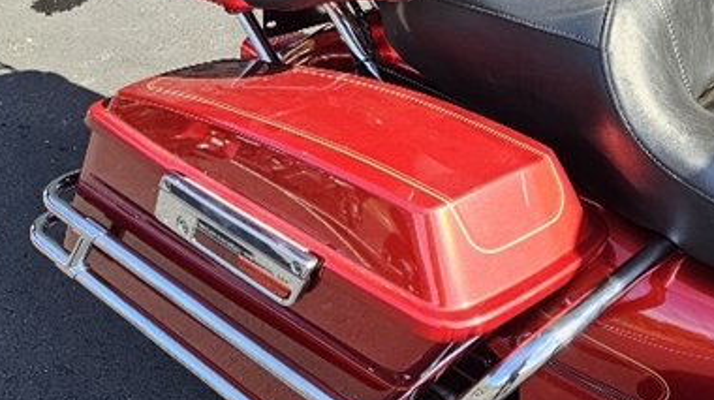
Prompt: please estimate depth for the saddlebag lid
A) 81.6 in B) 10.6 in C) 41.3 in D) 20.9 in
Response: C

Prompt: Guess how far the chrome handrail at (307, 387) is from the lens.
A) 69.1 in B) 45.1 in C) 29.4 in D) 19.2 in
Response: B

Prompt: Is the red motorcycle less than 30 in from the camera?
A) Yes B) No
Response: B

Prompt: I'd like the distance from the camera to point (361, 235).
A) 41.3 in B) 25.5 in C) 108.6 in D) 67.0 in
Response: A

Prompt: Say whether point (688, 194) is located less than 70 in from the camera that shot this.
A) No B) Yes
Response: B

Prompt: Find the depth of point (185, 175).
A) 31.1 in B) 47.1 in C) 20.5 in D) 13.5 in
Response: B

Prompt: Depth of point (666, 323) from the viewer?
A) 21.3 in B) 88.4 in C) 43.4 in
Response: C

